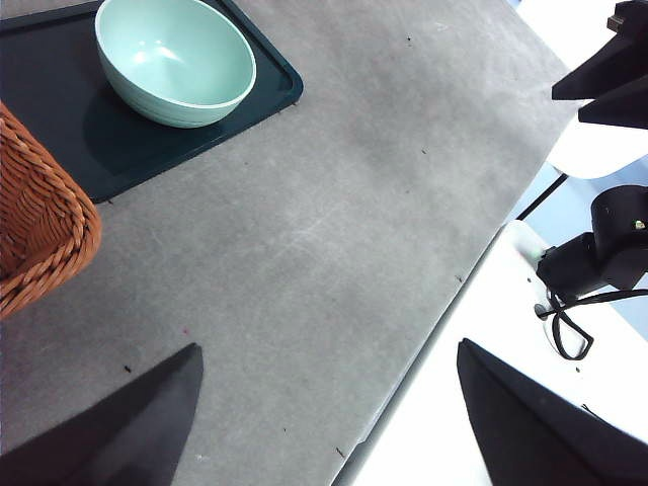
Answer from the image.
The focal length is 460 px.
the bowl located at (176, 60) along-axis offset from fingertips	34.0 cm
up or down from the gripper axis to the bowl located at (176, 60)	Up
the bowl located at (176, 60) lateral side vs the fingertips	Left
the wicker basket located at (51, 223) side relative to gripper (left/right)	Left
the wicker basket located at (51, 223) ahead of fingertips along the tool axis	14.8 cm
